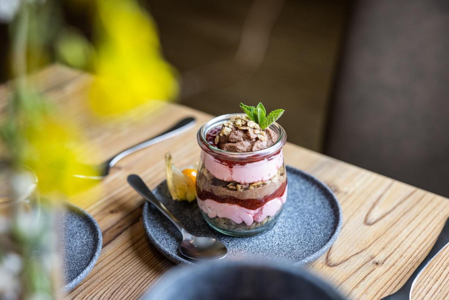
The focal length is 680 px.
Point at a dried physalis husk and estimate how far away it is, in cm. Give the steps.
Pixel: (179, 182)
Edge pixels: (165, 153), (189, 201)
Size in the image = √((189 − 165)² + (201 − 153)²) = 54 px
Actual size ≈ 4.5 cm
Distance = focal length × actual size ÷ size in the image = 680 × 4.5 ÷ 54 = 56.7 cm
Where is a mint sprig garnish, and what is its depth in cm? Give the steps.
Pixel: (261, 115)
Edge pixels: (240, 107), (278, 118)
Size in the image = √((278 − 240)² + (118 − 107)²) = 40 px
Actual size ≈ 3.0 cm
Distance = focal length × actual size ÷ size in the image = 680 × 3.0 ÷ 40 = 51.0 cm
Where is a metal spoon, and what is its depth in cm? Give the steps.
Pixel: (137, 147)
Edge pixels: (75, 176), (194, 118)
Size in the image = √((194 − 75)² + (176 − 118)²) = 132 px
Actual size ≈ 12.9 cm
Distance = focal length × actual size ÷ size in the image = 680 × 12.9 ÷ 132 = 66.5 cm
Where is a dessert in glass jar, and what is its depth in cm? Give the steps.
Pixel: (241, 174)
Edge pixels: (241, 104), (241, 235)
Size in the image = 235 − 104 = 131 px
Actual size ≈ 9.9 cm
Distance = focal length × actual size ÷ size in the image = 680 × 9.9 ÷ 131 = 51.4 cm
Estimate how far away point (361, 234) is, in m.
0.540
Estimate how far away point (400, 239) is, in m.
0.534
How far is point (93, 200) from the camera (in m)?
0.589
